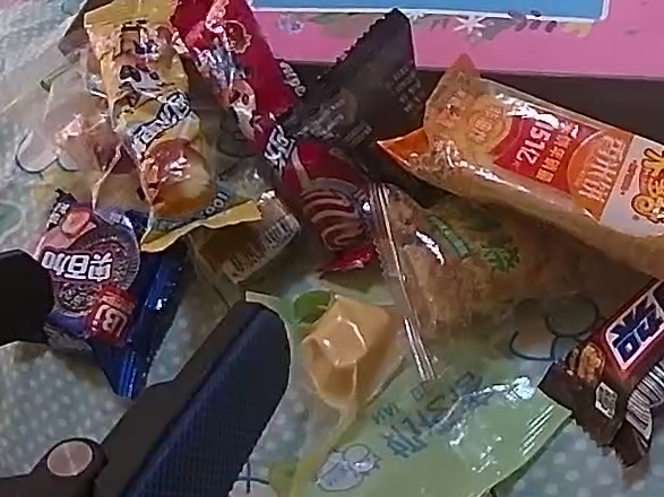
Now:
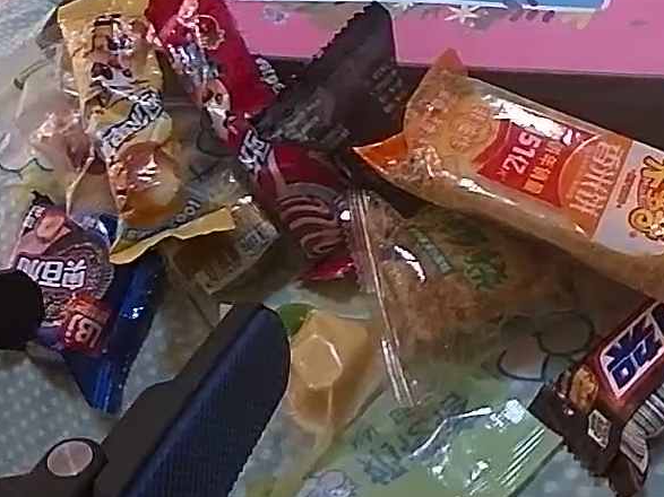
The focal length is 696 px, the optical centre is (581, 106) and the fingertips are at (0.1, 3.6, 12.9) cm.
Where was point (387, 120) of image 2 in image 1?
[407, 117]
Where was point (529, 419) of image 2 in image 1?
[540, 395]
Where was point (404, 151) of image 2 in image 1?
[425, 145]
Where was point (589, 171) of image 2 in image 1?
[595, 162]
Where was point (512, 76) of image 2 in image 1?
[520, 78]
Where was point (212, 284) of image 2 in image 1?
[237, 274]
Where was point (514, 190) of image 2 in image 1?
[527, 178]
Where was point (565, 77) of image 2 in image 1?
[568, 80]
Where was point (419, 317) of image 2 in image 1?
[438, 300]
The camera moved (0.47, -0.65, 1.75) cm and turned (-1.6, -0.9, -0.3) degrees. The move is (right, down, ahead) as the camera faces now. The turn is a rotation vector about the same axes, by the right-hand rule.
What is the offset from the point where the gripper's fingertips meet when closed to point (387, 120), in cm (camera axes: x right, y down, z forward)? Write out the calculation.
Same point in image 1: (407, 117)
Lens distortion: small
Without the rotation = (407, 117) rotated by (1.6, 0.9, 0.3) degrees = (419, 97)
Shift in x = 419 - 387 = 32 px
Pixels from centre = 419 - 581 = -162 px
Depth = (focal length * move right - pixels from centre * move ahead) / shift = (696 * 0.47 - (-162) * 1.75) / 32 = (327.12 - (-283.5)) / 32 = 610.62 / 32 = 19.1 cm
Right of the camera: about -5.5 cm
Down from the camera: about 0.4 cm
Offset = (right, down, depth) - fingertips = (-5.5, 0.4, 19.1) - (0.1, 3.6, 12.9) = (-5.6, -3.2, 6.2) cm
Between the fingers? no
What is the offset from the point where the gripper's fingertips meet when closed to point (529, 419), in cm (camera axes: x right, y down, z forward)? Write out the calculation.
Same point in image 1: (540, 395)
Lens distortion: too large to triangulate
Depth: about 17.7 cm
Right of the camera: about -1.4 cm
Down from the camera: about 8.6 cm
Offset = (right, down, depth) - fingertips = (-1.4, 8.6, 17.7) - (0.1, 3.6, 12.9) = (-1.5, 5.0, 4.8) cm
Between the fingers? no
